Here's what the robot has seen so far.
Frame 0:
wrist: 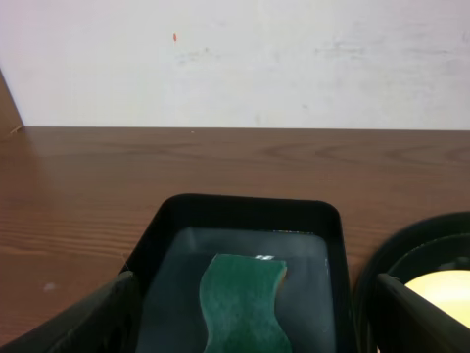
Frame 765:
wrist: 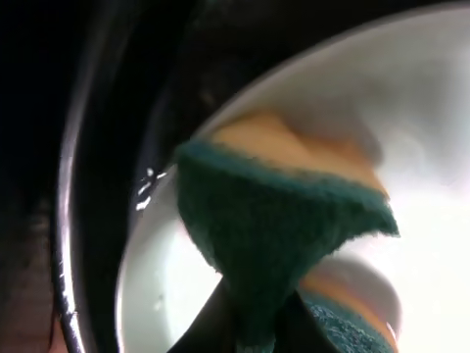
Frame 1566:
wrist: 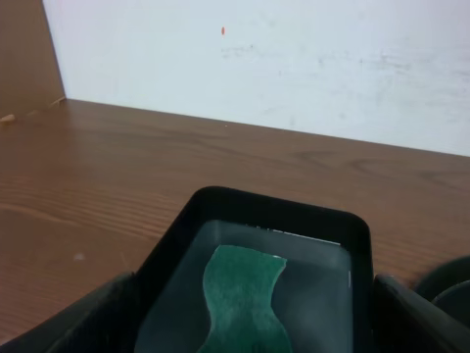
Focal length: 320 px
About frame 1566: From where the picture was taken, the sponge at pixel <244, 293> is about 0.26 metres away.
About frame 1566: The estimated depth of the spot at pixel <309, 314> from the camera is 0.27 metres.
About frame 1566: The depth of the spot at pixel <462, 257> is 0.32 metres.
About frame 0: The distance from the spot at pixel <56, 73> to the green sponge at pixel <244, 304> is 0.58 metres.
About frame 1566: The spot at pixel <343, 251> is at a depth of 0.34 metres.
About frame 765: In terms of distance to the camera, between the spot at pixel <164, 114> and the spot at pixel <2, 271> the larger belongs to the spot at pixel <2, 271>.
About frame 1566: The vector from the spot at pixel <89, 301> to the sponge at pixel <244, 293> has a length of 0.20 metres.
